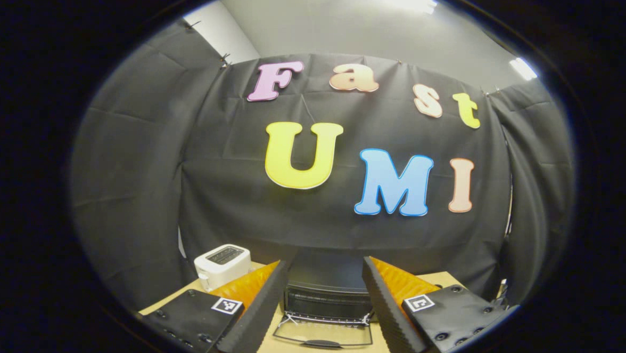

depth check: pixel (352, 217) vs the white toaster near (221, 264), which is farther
pixel (352, 217)
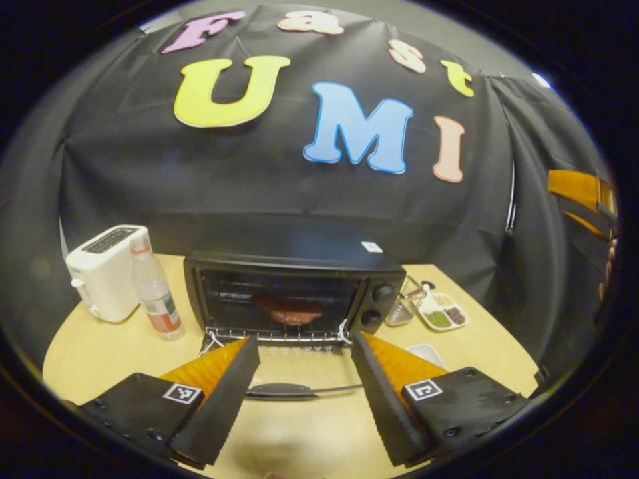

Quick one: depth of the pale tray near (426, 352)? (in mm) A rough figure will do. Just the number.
348
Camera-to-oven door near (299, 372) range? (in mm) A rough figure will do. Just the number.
291
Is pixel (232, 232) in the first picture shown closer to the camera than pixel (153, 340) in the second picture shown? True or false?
false
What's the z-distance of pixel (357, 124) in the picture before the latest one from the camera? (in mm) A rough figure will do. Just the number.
715
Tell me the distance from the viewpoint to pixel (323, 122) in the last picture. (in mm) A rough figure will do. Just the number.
543
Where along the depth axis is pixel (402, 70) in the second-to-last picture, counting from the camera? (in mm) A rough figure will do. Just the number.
676
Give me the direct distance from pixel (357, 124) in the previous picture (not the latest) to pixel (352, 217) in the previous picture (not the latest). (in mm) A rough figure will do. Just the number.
469
